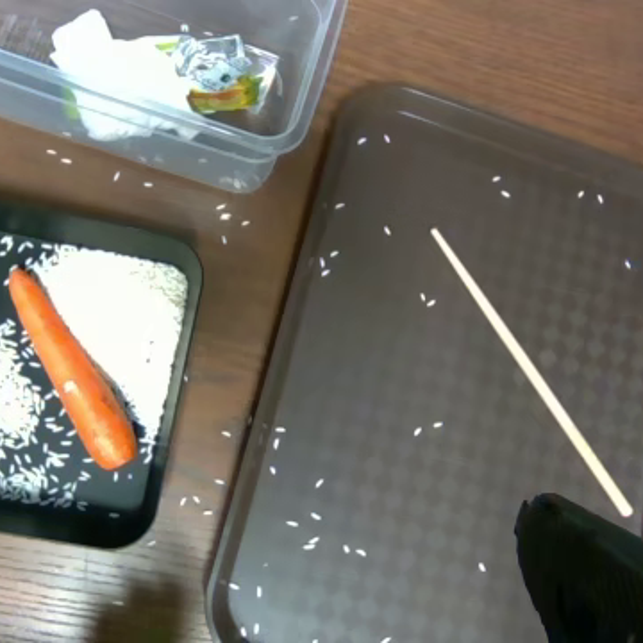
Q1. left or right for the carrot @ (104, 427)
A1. Looks like left.

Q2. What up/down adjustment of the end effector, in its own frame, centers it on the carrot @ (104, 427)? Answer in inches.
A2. Shift 5.3 in down.

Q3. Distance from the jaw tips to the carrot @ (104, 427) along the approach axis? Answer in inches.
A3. The carrot @ (104, 427): 8.3 in.

